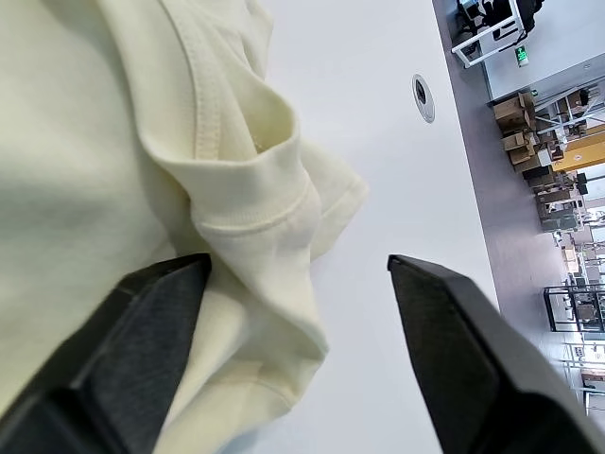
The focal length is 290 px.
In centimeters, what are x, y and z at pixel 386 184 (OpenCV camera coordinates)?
(7.3, -5.0, 24.6)

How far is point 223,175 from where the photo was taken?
0.073m

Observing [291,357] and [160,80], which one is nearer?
[160,80]

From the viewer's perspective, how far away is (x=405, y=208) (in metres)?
0.265

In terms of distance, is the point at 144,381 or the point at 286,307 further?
the point at 286,307

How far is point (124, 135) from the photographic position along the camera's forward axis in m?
0.083

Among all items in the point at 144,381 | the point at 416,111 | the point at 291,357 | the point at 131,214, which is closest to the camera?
the point at 144,381

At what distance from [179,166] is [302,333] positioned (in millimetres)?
70

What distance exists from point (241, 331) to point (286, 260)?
0.028 meters

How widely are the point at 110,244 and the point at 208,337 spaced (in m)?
0.039

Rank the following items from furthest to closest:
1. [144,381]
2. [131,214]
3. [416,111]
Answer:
[416,111] > [131,214] > [144,381]

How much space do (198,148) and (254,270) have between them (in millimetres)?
39

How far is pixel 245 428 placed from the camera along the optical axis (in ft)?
0.326

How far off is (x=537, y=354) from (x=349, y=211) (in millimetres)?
101

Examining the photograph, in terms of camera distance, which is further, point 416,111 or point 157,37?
point 416,111

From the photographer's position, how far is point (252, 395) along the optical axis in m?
0.104

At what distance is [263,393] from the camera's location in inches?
4.18

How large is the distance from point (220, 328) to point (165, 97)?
7.0cm

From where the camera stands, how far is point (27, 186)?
68mm

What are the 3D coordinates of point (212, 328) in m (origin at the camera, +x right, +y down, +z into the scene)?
(-0.028, 0.027, 0.090)

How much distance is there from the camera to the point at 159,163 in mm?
75

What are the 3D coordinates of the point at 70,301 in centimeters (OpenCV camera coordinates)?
(-6.1, 1.6, 7.6)

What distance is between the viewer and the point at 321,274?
165mm
